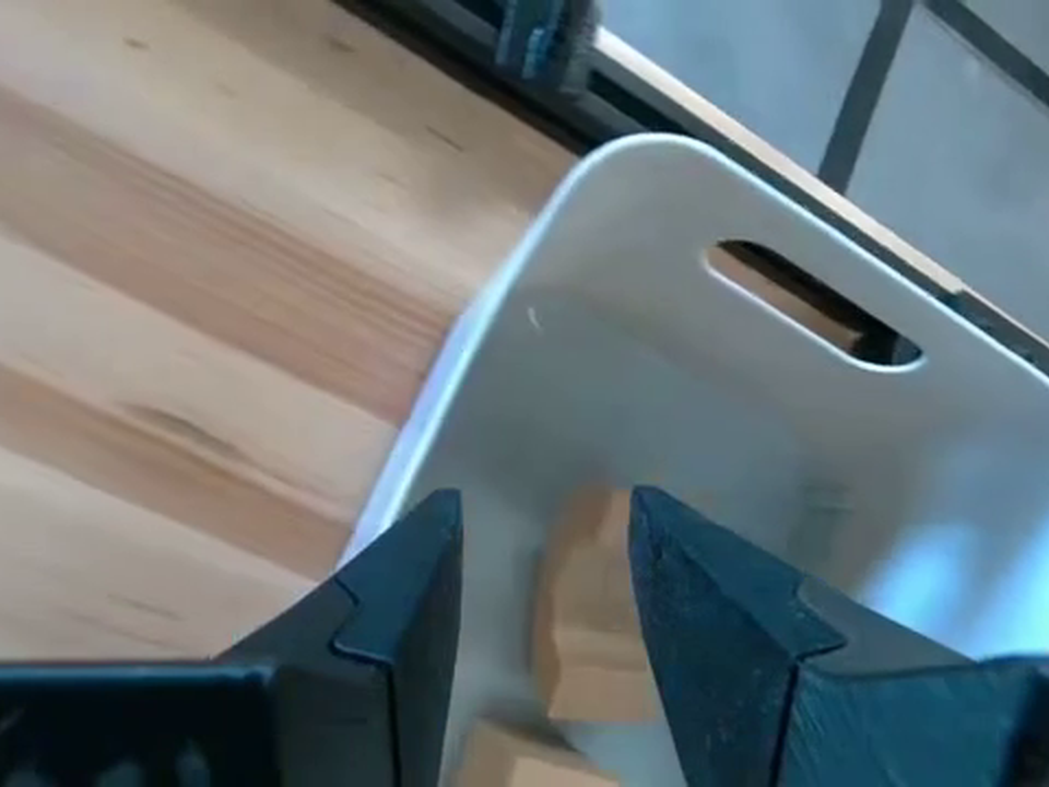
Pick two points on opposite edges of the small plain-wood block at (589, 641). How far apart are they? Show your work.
Physical size ≈ 5.5 cm
Edge pixels: (569, 502), (601, 720)
Size in pixels = √((601 − 569)² + (720 − 502)²) = 220 px
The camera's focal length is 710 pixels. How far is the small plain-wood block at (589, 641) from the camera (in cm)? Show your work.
Depth = focal length × physical size / size in pixels = 710 × 5.5 / 220 = 17.8 cm
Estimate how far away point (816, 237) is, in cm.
14.0
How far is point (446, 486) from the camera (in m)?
0.19
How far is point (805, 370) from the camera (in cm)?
18.8
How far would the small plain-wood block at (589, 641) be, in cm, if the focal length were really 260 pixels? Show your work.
Depth = focal length × physical size / size in pixels = 260 × 5.5 / 220 = 6.5 cm
